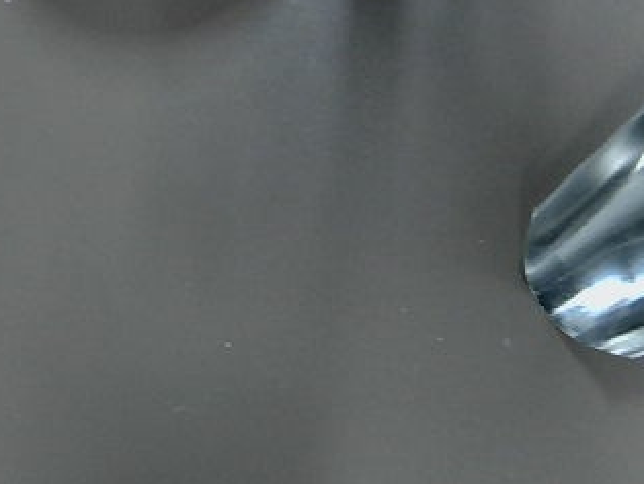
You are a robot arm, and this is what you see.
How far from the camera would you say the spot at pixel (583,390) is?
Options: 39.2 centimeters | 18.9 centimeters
39.2 centimeters
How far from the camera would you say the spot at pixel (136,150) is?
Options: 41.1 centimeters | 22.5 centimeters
41.1 centimeters
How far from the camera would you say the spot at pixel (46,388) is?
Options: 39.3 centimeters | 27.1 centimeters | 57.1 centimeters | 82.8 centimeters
39.3 centimeters
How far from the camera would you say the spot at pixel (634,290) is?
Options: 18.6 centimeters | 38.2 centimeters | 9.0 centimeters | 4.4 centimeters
38.2 centimeters
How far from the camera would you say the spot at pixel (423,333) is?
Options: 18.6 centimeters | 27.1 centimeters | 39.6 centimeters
39.6 centimeters
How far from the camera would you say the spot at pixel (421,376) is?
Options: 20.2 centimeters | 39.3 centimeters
39.3 centimeters
